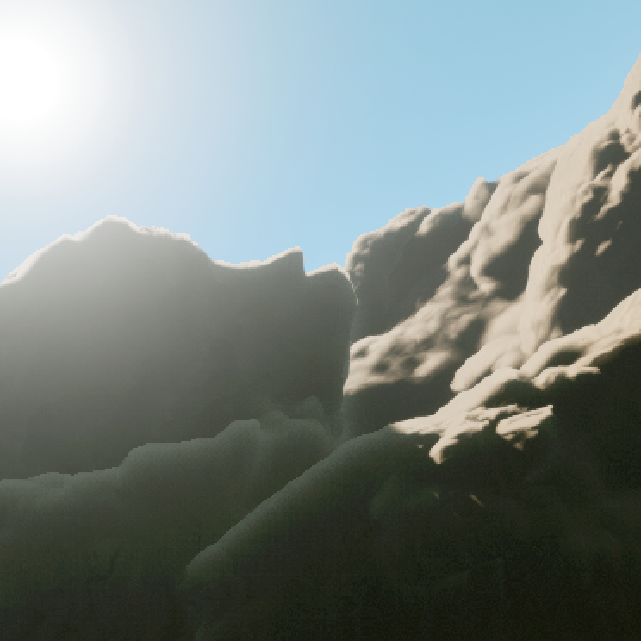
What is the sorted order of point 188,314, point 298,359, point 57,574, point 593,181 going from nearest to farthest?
point 57,574 → point 188,314 → point 298,359 → point 593,181

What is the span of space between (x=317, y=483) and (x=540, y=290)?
59.0m

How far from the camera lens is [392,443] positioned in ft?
64.6

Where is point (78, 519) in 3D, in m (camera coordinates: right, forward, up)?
(-8.58, 19.01, -7.13)

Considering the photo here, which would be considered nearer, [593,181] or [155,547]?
[155,547]

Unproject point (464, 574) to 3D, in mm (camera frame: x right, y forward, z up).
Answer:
(4468, 15918, -7900)

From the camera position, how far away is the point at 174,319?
137 feet

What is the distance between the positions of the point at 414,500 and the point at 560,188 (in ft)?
227

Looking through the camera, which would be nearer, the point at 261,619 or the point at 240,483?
the point at 261,619

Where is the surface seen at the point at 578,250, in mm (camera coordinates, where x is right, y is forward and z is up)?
(30749, 66627, 7846)

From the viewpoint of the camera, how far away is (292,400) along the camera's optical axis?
44.9 metres

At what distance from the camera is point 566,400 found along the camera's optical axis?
19493mm

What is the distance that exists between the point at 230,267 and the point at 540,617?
40.0 meters

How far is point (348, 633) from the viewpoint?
15.8 m

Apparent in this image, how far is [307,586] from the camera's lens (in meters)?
17.1

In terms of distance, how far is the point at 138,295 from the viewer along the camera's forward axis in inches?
1602

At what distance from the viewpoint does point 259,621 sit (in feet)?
53.5

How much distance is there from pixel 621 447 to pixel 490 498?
7.40 meters

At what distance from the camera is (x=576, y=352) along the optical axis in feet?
71.3

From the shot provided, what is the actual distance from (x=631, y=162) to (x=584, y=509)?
58467 mm

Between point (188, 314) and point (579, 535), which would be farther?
point (188, 314)

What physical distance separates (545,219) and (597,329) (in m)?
57.3

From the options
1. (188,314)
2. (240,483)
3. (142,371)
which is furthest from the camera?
(188,314)
